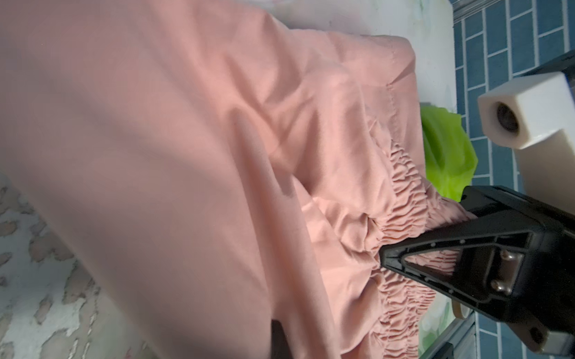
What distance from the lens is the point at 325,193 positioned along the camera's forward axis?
0.153 metres

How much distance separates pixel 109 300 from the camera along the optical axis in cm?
12.4

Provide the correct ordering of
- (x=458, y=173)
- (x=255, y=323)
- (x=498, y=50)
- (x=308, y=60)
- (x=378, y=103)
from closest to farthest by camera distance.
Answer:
(x=255, y=323), (x=308, y=60), (x=378, y=103), (x=458, y=173), (x=498, y=50)

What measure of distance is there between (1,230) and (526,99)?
0.856 feet

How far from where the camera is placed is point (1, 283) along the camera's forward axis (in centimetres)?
9.5

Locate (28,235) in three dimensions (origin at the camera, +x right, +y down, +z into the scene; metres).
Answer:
(-0.132, 0.026, 0.103)

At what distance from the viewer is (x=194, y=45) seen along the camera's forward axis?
133 mm

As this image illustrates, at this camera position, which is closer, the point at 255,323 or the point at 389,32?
the point at 255,323

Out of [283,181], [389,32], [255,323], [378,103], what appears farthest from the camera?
[389,32]

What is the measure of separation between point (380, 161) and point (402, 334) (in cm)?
12.2

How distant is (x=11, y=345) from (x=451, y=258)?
10.37 inches

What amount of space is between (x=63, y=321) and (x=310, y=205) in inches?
5.89

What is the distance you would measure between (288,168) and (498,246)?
0.137 meters

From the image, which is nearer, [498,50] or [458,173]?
[458,173]

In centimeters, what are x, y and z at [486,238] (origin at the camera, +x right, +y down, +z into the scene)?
(12.6, 3.6, 16.1)

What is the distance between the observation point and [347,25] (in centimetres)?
32.4

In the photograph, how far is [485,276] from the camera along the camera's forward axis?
16.3cm

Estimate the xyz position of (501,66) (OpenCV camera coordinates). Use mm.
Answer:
(509, -251, 639)

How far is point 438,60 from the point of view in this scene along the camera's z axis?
58.5 centimetres

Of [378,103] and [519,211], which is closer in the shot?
[519,211]

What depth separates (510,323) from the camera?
15.5cm

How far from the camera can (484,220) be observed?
0.556 feet
